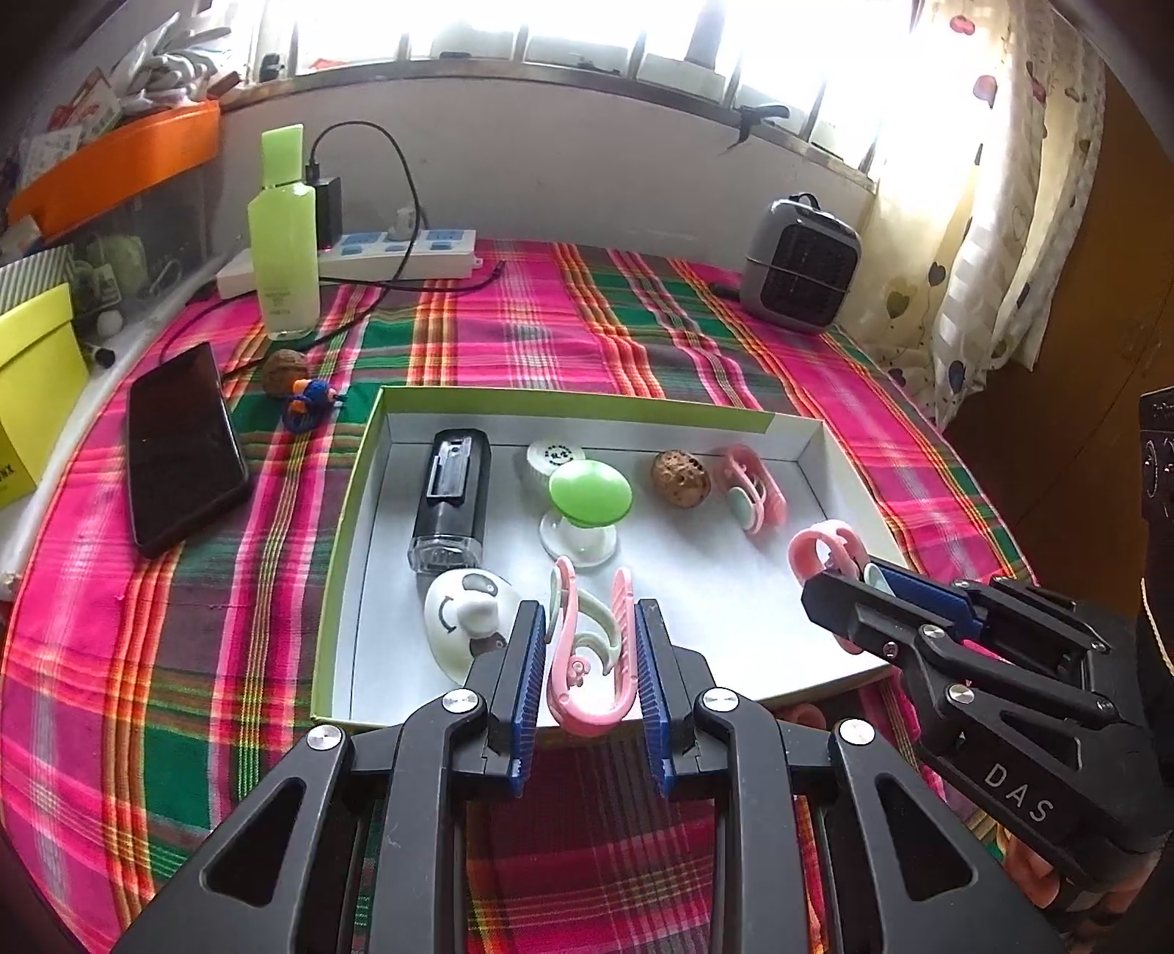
Compared with the green bottle located at <283, 233>, is the pink clip located at <743, 478> further right or left in the photo?
Right
To end up at the green bottle located at <283, 233>, should the shallow green-and-white box located at <727, 591> be nudged left or right?
Left
